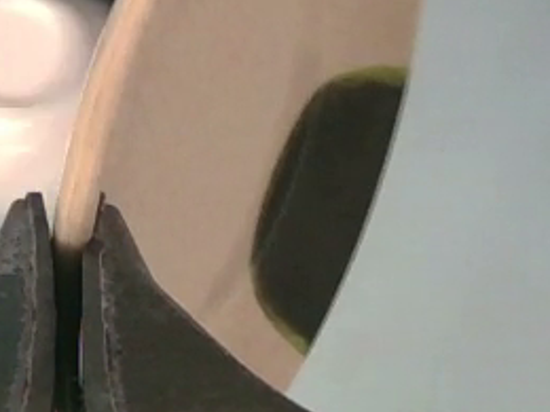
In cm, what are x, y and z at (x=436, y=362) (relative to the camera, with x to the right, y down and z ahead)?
(6.6, 6.6, 42.0)

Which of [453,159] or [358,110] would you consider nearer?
[358,110]

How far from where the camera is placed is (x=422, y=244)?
436 mm

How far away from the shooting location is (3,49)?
348mm

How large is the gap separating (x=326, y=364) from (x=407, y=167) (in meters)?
0.099

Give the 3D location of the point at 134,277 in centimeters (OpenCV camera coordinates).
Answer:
(-1.7, 0.8, 10.8)

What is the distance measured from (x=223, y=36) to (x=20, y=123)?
0.199m

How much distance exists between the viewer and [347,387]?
413 mm

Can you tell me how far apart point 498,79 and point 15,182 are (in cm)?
24.1

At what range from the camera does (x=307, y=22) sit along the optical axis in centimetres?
19.1

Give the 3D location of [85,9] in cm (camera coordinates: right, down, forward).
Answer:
(-7.8, -8.2, 36.8)

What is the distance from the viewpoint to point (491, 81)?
0.464 m

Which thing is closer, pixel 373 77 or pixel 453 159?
pixel 373 77

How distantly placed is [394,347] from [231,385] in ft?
1.136

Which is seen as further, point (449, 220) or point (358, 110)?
point (449, 220)

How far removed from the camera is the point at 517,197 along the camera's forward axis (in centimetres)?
44.7

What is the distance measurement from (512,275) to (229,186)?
0.272m

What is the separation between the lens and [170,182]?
0.549ft

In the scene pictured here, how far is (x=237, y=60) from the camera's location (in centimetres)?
17.6

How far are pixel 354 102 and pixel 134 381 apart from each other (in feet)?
0.473

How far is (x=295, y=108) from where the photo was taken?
0.657 feet
